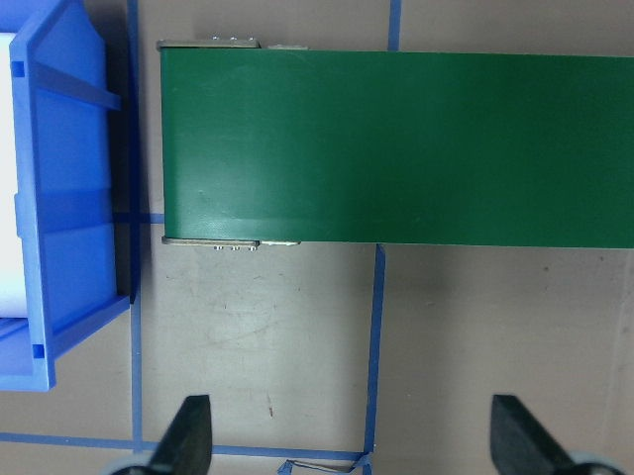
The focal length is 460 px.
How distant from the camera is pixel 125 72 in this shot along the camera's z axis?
42.7 centimetres

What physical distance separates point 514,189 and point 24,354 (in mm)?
406

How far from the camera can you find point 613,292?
1.463 ft

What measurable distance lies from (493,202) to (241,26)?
0.897 feet

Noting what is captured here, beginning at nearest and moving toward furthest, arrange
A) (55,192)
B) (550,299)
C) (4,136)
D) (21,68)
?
1. (21,68)
2. (55,192)
3. (4,136)
4. (550,299)

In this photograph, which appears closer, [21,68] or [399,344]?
[21,68]

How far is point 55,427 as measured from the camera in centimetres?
47.5

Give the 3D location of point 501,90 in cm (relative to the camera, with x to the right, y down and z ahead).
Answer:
(14.2, -11.6, 35.8)

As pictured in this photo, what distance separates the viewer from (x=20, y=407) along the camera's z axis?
47.3 centimetres

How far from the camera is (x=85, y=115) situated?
383mm

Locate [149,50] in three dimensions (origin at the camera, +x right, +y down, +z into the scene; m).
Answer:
(-0.157, -0.174, 0.424)

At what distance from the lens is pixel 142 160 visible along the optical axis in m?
0.438

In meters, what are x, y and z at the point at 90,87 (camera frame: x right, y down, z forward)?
(-0.186, -0.124, 0.373)

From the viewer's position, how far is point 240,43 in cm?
35.7

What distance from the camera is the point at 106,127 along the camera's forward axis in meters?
0.423

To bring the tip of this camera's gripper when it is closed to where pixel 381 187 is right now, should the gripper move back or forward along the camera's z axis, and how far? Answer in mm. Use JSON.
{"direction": "forward", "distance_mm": 208}

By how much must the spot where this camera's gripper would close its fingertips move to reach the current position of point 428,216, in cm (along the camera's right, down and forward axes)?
(7.5, -7.6, 21.0)

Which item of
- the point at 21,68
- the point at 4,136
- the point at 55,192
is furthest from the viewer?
the point at 4,136

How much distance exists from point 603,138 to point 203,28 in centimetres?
35.5

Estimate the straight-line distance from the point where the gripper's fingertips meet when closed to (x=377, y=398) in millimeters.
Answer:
325

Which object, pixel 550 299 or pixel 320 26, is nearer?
pixel 320 26

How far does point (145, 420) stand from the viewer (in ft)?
1.549

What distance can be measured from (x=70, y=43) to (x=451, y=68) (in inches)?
11.58

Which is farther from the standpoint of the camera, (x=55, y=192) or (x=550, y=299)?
(x=550, y=299)

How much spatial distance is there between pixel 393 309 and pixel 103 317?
268 mm

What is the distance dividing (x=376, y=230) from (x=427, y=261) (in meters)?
0.098

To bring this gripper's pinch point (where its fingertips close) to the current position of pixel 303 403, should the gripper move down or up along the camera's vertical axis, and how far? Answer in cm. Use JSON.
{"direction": "down", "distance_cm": 10.9}
